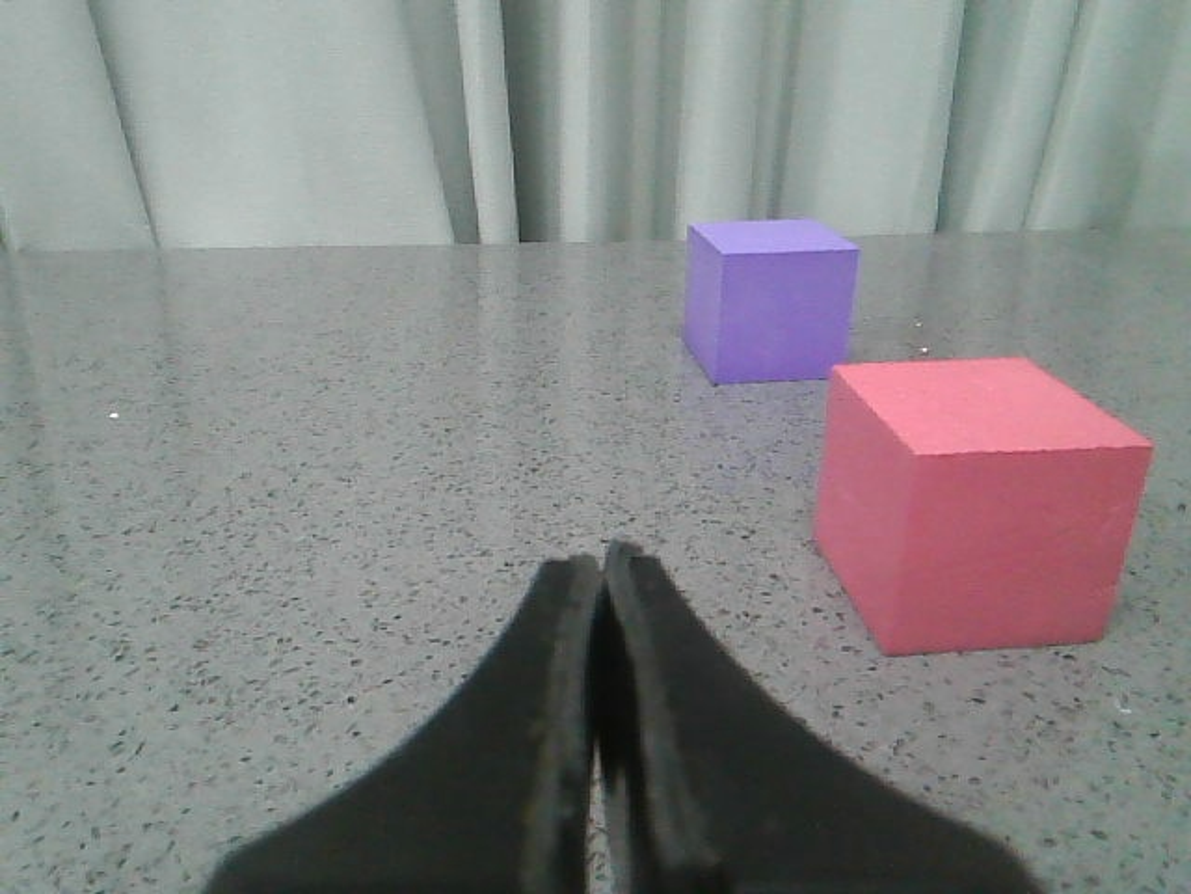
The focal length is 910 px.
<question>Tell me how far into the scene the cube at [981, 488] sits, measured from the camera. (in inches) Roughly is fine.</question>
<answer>The cube at [981, 488] sits about 9 inches away.</answer>
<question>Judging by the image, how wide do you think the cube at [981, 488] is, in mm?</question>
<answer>Around 84 millimetres, I'd say.</answer>
